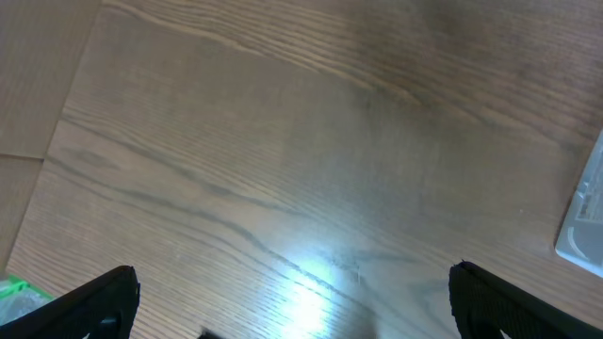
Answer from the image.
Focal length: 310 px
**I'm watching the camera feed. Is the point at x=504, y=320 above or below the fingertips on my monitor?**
below

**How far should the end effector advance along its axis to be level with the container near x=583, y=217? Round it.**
21 cm

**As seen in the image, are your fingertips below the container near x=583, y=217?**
yes

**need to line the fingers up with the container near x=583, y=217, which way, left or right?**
right

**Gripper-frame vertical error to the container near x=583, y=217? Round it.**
down: 13 cm

